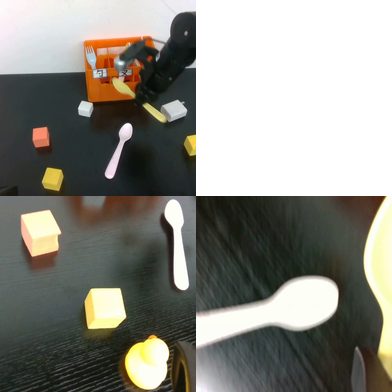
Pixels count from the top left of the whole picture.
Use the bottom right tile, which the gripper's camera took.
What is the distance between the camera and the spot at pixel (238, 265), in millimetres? 227 mm
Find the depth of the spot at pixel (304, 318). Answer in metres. 0.225 m
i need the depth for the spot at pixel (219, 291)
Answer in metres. 0.229 m
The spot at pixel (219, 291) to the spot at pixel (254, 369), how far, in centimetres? 7.9 cm
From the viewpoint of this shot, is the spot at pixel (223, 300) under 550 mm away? Yes
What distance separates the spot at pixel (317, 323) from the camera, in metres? 0.224 m
